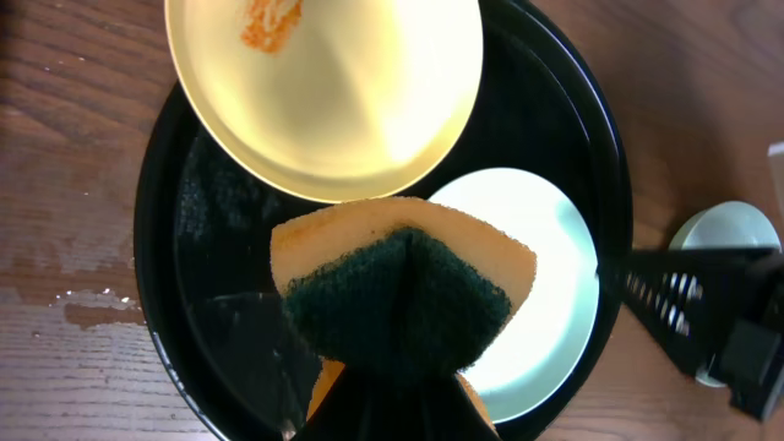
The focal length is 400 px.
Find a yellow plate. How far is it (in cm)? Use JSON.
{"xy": [331, 83], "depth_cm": 24.5}
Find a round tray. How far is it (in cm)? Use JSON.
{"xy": [540, 130], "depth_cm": 32.5}
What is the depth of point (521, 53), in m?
0.312
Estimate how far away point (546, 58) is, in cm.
31.3
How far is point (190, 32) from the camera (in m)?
0.205
